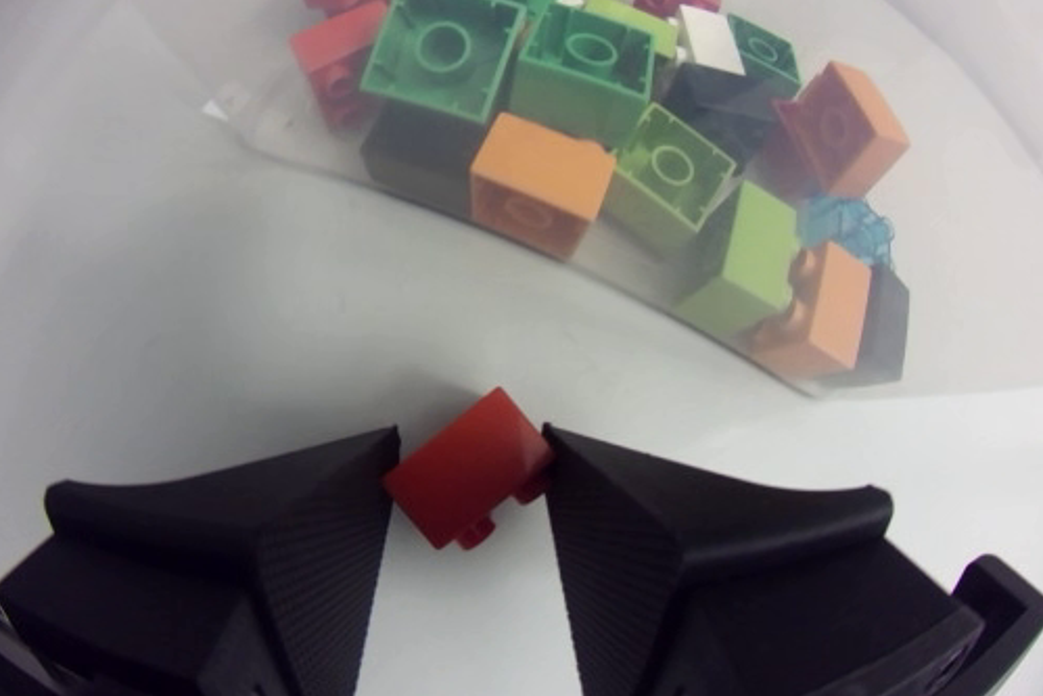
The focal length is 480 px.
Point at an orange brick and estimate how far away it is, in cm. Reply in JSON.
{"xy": [544, 170], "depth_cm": 8.7}
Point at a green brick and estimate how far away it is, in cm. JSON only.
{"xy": [450, 28], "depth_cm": 5.9}
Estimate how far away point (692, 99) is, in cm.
5.2
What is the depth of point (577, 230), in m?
0.10
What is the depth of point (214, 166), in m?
0.14
